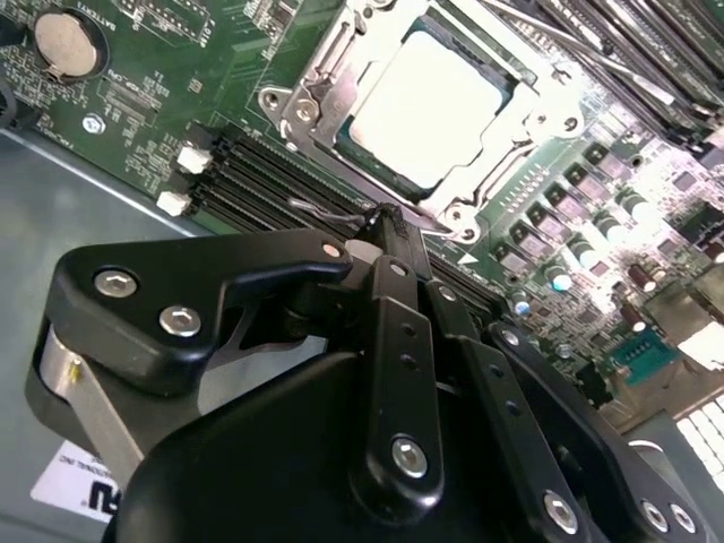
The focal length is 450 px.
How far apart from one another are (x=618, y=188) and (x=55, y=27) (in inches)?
8.33

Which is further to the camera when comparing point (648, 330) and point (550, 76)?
point (648, 330)

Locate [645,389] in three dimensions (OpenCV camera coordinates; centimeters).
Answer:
(13.5, 5.8, 21.1)

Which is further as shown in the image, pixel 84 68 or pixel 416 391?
pixel 84 68

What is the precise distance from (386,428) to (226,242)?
5.3 cm

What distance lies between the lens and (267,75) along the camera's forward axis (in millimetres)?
159

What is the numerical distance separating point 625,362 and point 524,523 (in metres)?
0.190

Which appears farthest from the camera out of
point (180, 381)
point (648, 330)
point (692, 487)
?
point (648, 330)

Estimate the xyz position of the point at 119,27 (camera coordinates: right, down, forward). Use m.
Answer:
(-0.083, -0.083, 0.153)

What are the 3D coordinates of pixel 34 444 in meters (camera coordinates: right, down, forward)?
(-0.075, 0.041, 0.102)

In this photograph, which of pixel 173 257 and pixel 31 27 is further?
pixel 31 27

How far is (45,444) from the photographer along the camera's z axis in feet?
0.340

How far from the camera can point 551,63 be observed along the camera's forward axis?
0.153 m

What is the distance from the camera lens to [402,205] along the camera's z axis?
181mm

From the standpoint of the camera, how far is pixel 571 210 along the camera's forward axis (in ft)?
0.575

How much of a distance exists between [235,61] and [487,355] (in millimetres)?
131

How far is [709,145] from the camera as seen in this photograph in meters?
0.150

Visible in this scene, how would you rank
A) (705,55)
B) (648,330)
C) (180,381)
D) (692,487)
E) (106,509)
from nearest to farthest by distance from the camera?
(180,381) → (106,509) → (705,55) → (692,487) → (648,330)

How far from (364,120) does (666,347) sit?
0.574 ft

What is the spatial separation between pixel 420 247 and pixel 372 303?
5.1 centimetres

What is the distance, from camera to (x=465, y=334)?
0.108 meters

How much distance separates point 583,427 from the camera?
95 mm

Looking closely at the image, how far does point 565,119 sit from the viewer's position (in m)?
0.162
